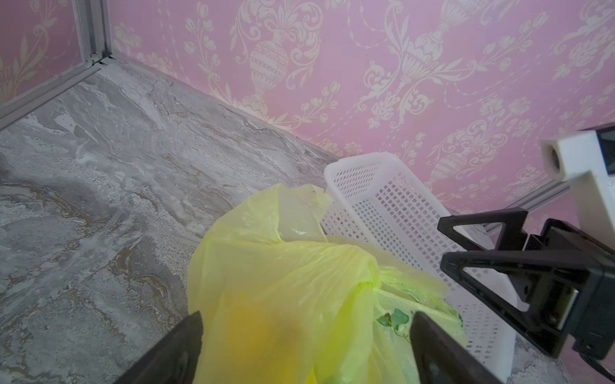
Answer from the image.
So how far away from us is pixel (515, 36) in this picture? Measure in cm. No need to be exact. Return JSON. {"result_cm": 46}
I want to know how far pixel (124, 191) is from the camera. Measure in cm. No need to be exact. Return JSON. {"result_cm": 31}
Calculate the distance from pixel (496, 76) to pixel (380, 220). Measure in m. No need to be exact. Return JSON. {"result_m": 0.39}
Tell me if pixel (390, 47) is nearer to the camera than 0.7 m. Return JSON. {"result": true}
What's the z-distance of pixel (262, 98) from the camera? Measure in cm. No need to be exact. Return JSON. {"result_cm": 55}
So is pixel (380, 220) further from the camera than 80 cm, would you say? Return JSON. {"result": false}
